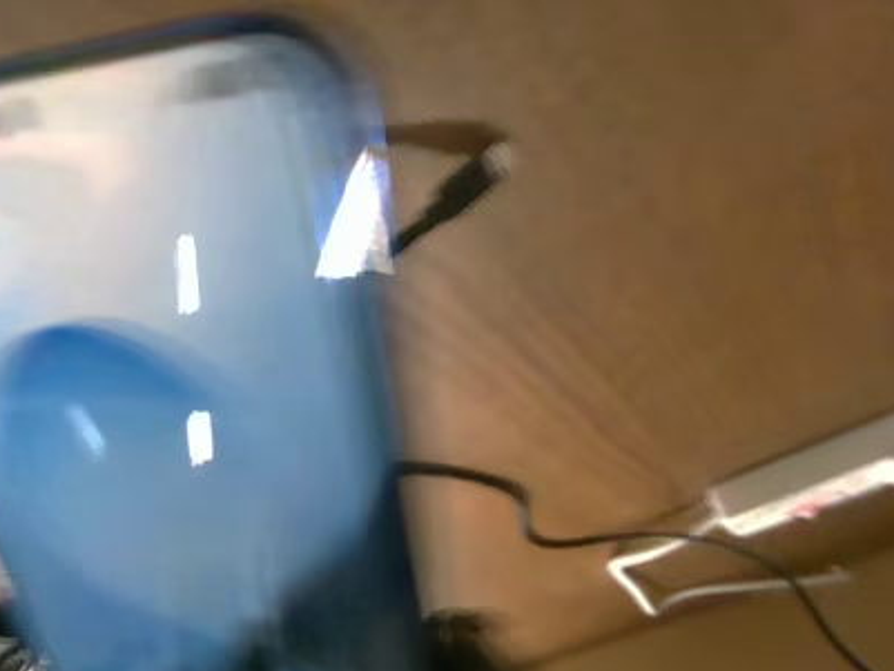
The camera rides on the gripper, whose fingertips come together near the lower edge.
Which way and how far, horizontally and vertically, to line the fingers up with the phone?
2.8 cm to the left and 5.7 cm up to line up with the phone.

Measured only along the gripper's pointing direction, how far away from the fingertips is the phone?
Around 0.8 cm to go.

